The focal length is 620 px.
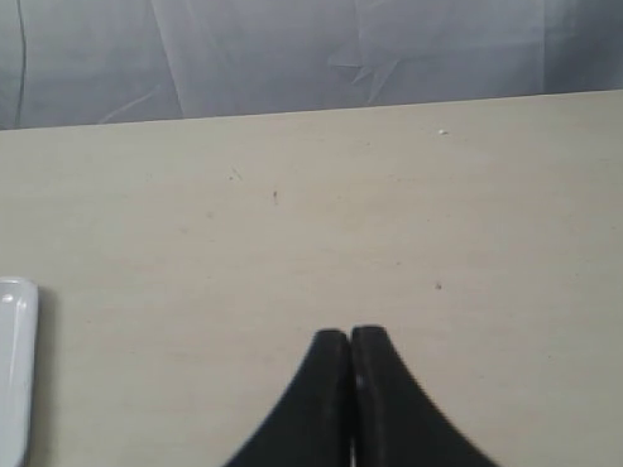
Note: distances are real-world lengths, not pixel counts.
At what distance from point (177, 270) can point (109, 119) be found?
0.48 metres

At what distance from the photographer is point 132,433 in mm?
338

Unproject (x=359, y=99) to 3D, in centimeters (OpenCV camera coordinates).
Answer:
(6.1, -17.2, 78.7)

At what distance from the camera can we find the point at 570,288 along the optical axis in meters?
0.39

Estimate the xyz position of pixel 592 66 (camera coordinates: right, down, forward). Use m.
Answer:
(0.335, -0.200, 0.725)

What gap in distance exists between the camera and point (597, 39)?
70.7 centimetres

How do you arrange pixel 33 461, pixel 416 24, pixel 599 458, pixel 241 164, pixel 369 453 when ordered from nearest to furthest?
pixel 369 453 → pixel 599 458 → pixel 33 461 → pixel 241 164 → pixel 416 24

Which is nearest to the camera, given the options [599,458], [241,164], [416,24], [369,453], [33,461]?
[369,453]

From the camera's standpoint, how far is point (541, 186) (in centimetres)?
49.2

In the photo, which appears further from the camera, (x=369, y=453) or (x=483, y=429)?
(x=483, y=429)

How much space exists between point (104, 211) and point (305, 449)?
19.19 inches

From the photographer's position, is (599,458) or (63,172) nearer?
(599,458)

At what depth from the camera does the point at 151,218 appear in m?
0.51

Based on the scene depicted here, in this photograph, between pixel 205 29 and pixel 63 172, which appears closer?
pixel 63 172

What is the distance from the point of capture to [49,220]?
1.730ft

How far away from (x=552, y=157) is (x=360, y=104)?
1.035 feet

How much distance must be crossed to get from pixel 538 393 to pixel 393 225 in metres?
0.18

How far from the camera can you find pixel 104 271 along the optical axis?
0.46 meters

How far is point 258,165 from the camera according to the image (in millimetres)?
571

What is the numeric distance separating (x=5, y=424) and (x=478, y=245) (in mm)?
309

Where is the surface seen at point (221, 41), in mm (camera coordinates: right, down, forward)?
(-111, -239, 773)

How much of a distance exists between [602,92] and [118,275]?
1.648 feet

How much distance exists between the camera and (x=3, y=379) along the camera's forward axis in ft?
1.24
